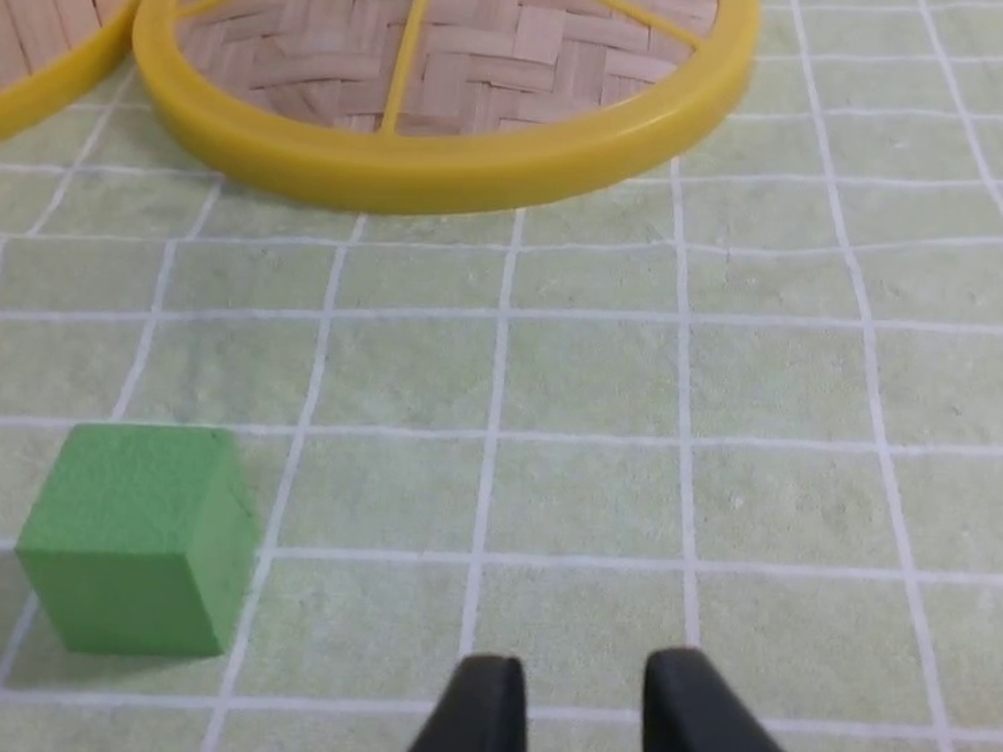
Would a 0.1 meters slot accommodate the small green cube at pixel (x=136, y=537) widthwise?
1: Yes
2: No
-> 1
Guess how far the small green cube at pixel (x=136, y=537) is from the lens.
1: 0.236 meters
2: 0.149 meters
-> 1
